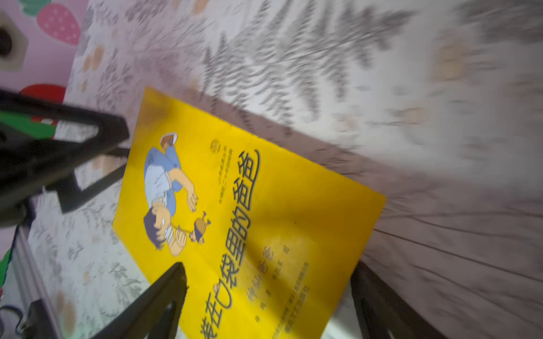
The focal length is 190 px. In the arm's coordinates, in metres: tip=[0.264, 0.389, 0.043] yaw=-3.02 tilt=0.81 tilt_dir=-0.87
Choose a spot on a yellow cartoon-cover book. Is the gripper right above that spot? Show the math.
Yellow cartoon-cover book: at (264, 223)
Spot straight below the gripper: (276, 267)
Offset right in the picture ~ -0.006 m
Offset up in the picture ~ 0.022 m
Picture right, in the arm's axes = (cos(yaw), sin(yaw)) = (cos(-3.02), sin(-3.02)) = (-0.993, -0.121)
Picture up, in the arm's axes = (-sin(yaw), cos(yaw)) = (0.121, -0.993)
Move = offset right * picture right + offset up * picture up = -0.006 * (-0.993, -0.121) + 0.022 * (0.121, -0.993) = (0.009, -0.021) m
Goal = tip + move = (0.264, 0.389) + (0.009, -0.021) = (0.273, 0.368) m
Length of the move = sqrt(0.009**2 + (-0.021)**2) = 0.023 m
Lined up (within 0.02 m)? 0.023 >= 0.02, so no
